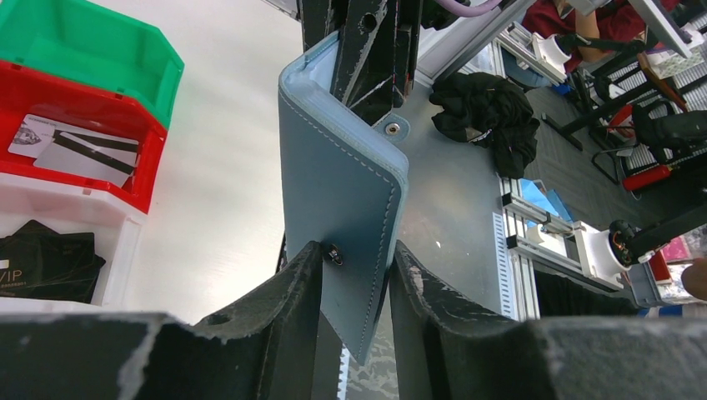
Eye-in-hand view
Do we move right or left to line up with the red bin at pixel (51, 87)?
left
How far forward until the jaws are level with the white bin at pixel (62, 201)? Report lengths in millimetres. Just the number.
151
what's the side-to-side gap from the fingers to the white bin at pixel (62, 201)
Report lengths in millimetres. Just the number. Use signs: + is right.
-297
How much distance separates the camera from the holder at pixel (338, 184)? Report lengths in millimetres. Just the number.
120
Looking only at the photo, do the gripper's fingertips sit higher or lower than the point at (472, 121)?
lower
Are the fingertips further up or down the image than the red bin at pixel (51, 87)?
down
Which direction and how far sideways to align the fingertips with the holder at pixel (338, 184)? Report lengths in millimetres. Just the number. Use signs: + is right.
-5
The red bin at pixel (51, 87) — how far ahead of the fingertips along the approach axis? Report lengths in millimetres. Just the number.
262
